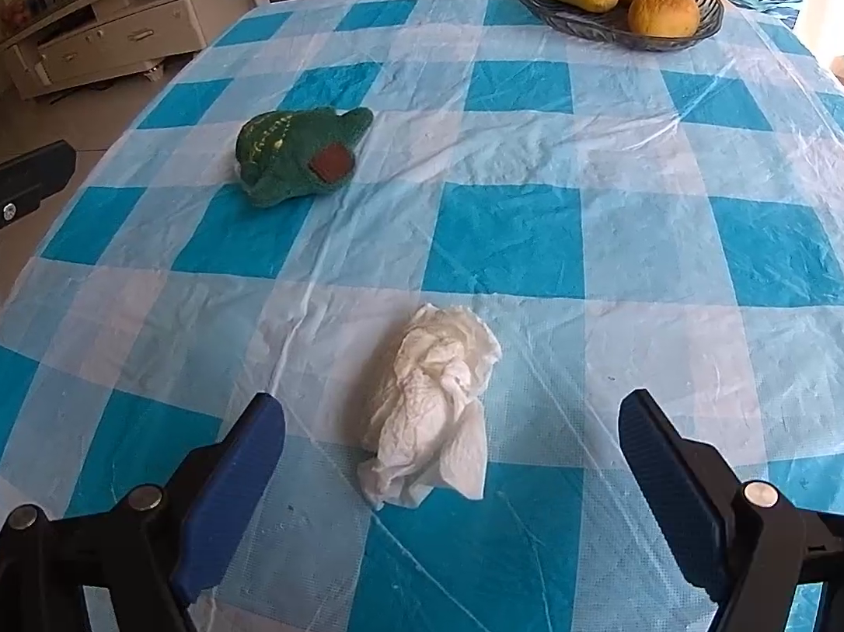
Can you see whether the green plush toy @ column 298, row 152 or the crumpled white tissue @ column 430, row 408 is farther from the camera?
It would be the green plush toy.
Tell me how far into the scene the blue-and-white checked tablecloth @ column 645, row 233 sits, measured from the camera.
It's about 16.7cm away.
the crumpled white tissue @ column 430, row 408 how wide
roughly 2.9cm
